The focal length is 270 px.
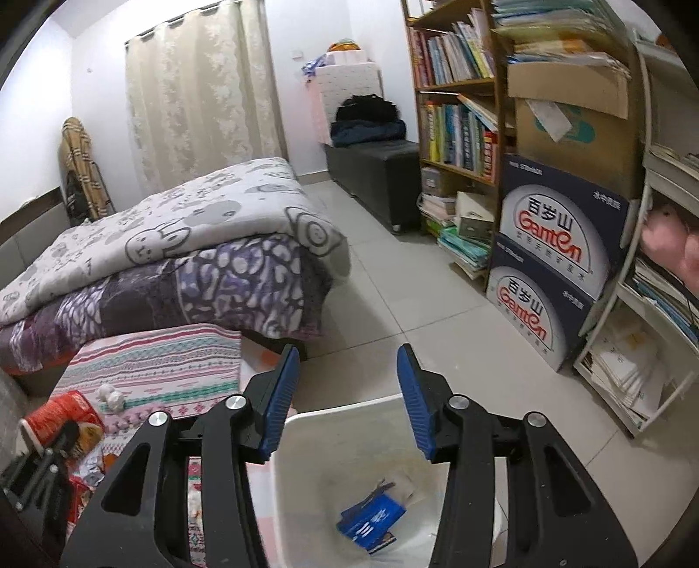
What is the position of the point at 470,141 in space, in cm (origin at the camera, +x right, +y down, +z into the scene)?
(41.1, -49.1, 76.0)

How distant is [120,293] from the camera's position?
46.8 cm

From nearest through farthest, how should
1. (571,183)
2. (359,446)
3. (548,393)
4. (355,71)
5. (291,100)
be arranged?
1. (359,446)
2. (571,183)
3. (548,393)
4. (355,71)
5. (291,100)

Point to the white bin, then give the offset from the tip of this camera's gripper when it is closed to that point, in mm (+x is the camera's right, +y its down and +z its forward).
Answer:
(306, 437), offset (-58, 163, 181)

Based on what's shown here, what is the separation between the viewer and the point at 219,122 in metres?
1.905

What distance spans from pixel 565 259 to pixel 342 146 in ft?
4.885

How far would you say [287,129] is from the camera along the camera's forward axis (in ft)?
6.900

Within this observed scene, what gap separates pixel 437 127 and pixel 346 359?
89.5cm

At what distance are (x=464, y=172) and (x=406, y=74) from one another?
1.067 metres

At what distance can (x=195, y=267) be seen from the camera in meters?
0.504

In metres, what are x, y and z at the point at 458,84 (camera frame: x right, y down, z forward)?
(0.341, -0.630, 0.619)

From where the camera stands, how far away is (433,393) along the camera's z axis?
81 millimetres

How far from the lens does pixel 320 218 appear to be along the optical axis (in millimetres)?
614

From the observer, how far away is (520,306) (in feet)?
2.142

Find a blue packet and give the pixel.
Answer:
[371,520]

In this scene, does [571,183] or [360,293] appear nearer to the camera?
[571,183]

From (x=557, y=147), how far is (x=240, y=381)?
775mm

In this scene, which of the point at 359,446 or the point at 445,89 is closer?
the point at 359,446

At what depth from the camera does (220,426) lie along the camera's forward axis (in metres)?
0.063
